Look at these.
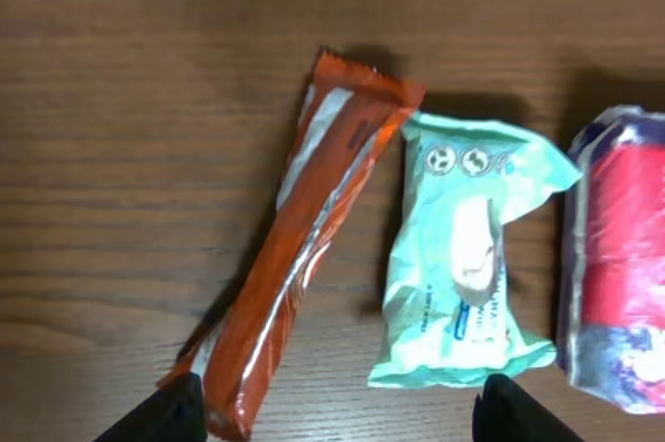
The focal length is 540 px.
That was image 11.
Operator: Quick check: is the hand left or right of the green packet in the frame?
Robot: Left.
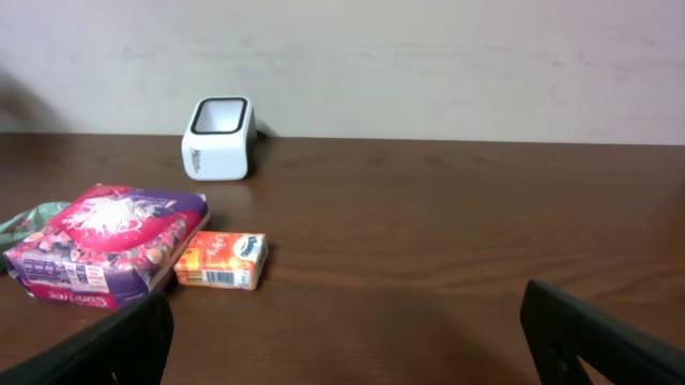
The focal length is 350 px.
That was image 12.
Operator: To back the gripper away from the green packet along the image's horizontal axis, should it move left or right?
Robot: Right.
